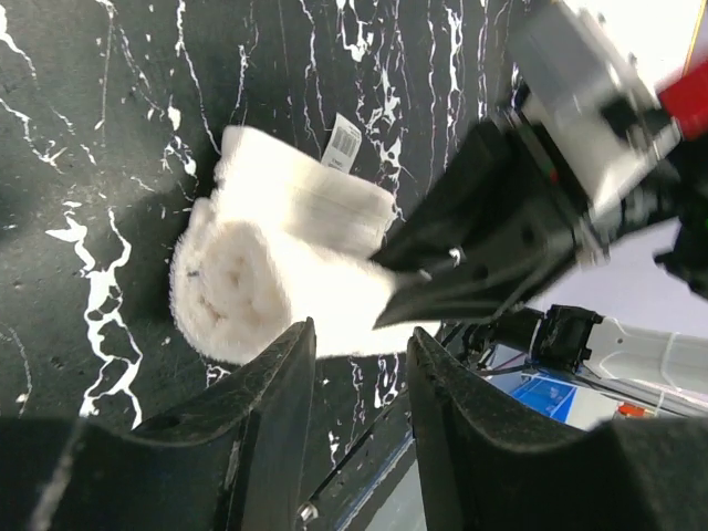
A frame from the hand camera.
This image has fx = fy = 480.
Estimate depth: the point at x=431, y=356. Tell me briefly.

Roughly 0.108 metres.

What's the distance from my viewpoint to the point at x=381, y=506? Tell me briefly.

About 0.509 metres.

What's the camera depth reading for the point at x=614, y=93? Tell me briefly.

Looks like 0.151 metres.

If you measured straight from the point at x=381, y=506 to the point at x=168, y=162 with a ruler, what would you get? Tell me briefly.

Just about 0.443 metres.

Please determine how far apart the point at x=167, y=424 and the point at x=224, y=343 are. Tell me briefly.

I get 0.149 metres.

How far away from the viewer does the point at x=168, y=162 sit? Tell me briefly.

I'd estimate 0.204 metres.

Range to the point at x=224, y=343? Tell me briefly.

I'd say 0.217 metres.

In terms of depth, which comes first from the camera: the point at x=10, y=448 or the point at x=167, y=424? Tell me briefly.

It's the point at x=10, y=448.

